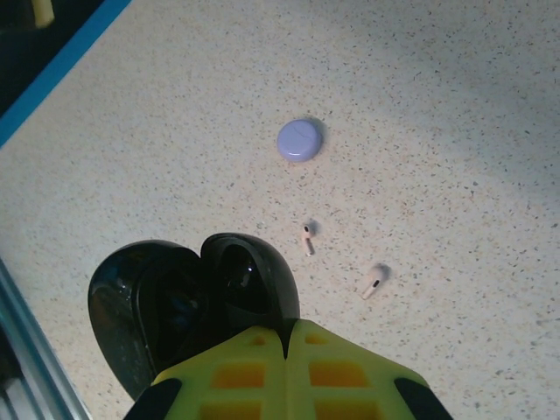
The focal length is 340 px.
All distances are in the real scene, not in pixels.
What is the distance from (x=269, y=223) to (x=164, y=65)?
306 millimetres

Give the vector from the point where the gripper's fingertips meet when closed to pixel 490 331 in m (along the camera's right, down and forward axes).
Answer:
(0.176, 0.065, 0.194)

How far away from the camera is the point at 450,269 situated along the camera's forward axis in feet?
1.017

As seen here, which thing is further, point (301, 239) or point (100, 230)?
point (100, 230)

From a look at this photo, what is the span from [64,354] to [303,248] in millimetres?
317

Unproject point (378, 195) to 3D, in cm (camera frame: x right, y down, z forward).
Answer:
(9.9, -1.8, 35.0)

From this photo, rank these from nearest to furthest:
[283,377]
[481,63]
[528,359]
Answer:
[283,377]
[528,359]
[481,63]

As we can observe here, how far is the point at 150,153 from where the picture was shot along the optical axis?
45.9 centimetres

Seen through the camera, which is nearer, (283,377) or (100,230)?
(283,377)

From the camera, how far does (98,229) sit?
1.470 ft

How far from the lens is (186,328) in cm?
7.9

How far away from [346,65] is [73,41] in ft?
1.664

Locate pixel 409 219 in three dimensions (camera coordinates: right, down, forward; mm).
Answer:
(125, 5, 334)

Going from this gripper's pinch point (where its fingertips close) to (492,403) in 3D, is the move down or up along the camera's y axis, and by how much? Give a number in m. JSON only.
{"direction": "down", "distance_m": 0.118}

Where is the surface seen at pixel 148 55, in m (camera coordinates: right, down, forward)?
(-0.203, -0.241, 0.519)

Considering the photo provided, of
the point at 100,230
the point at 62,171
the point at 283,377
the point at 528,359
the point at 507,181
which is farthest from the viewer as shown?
the point at 62,171

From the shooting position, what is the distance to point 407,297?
1.031ft

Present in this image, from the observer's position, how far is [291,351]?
73mm

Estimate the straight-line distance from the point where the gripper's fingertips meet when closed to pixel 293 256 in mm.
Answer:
265

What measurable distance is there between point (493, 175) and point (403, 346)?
0.591ft

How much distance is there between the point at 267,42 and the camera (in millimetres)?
454

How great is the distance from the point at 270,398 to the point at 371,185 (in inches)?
12.55

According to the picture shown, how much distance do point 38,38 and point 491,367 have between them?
784mm

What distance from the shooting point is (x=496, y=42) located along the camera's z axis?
35.9cm

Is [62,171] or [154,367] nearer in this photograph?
[154,367]

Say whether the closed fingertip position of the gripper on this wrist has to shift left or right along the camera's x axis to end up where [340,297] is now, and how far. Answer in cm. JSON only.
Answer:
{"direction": "right", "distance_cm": 5.6}

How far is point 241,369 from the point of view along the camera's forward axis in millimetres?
71
